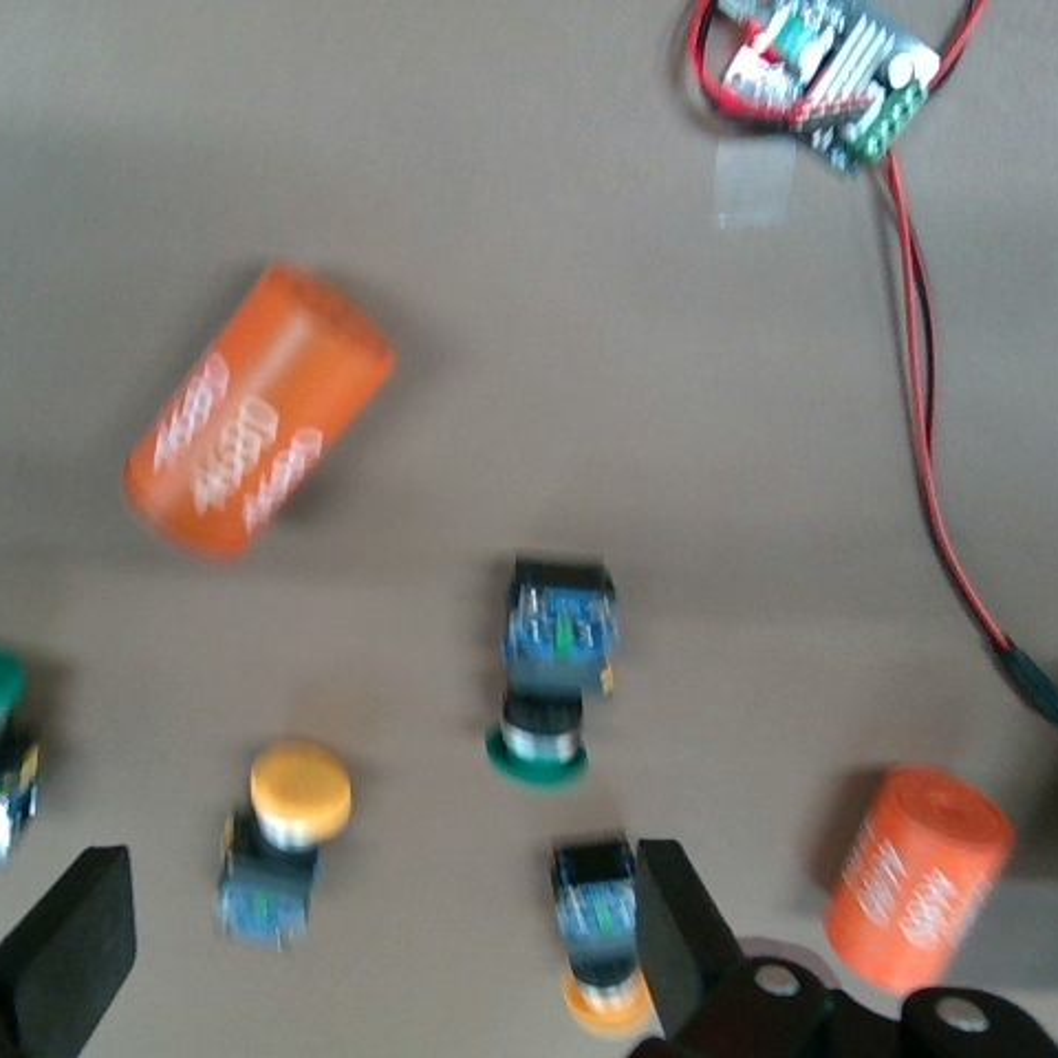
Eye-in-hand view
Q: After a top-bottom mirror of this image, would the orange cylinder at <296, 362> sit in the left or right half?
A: left
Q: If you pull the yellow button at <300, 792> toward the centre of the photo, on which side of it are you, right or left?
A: right
